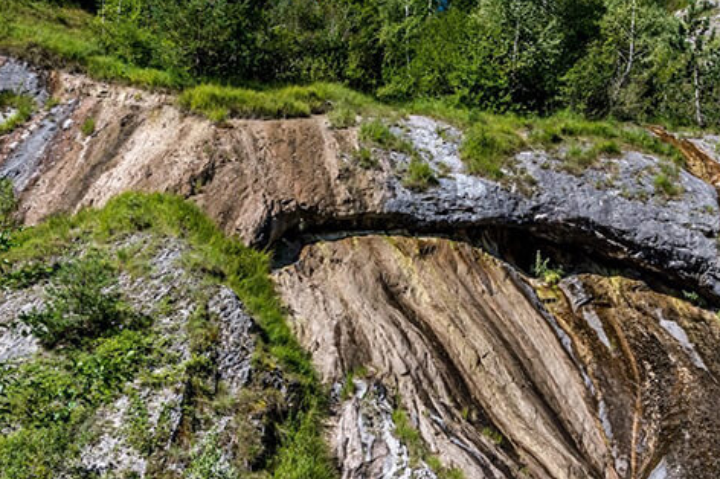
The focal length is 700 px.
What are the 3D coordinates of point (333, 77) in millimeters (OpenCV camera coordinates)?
(-804, -5569, 24375)

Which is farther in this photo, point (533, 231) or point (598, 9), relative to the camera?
point (598, 9)

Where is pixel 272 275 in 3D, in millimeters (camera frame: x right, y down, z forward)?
(-1974, 848, 16615)

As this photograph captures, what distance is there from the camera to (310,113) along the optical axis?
19.7m

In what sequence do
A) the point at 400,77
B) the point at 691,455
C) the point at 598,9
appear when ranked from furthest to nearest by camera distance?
the point at 598,9, the point at 400,77, the point at 691,455

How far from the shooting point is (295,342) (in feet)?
49.6

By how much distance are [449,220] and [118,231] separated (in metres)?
7.98

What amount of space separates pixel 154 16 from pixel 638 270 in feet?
52.3

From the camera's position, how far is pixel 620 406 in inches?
653

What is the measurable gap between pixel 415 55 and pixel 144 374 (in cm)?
2066

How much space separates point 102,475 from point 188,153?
8758mm

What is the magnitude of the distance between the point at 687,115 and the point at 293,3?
1537cm

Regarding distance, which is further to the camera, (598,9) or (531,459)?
(598,9)

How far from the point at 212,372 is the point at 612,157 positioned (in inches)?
505

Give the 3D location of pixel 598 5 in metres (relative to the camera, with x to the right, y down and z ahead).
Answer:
(13.28, -12.93, 37.68)

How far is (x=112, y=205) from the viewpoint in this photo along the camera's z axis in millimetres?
16229

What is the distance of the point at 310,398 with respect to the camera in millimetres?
13941

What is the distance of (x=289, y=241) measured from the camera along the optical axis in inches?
692

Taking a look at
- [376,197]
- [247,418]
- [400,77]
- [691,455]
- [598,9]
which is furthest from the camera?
[598,9]

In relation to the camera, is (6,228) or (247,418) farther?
(6,228)

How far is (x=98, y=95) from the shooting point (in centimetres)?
1922

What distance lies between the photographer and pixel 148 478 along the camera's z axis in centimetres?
1113

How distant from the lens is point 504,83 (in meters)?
23.2
